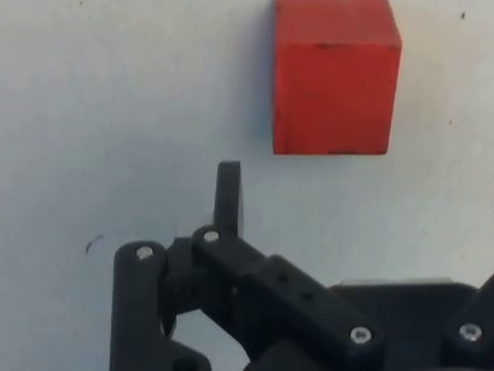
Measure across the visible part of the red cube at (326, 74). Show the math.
Actual span ~ 4.8 cm
Edges: (275, 74), (397, 76)
Span in pixels = sqrt((397 - 275)**2 + (76 - 74)**2) = 122 px
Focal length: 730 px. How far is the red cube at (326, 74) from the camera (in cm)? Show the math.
Depth = focal length * actual span / span in pixels = 730 * 4.8 / 122 = 28.7 cm
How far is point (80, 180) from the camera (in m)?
0.374
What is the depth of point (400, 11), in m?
0.323
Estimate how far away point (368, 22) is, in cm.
29.4
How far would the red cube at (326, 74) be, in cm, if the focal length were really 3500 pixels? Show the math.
Depth = focal length * actual span / span in pixels = 3500 * 4.8 / 122 = 137.7 cm
